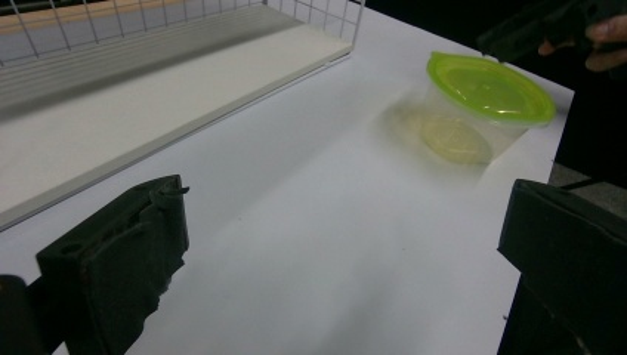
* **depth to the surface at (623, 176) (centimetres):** 113.5
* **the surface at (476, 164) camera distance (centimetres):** 28.9
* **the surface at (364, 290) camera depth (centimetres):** 18.8
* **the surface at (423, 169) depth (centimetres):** 27.3
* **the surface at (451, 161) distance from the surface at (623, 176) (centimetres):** 129.6
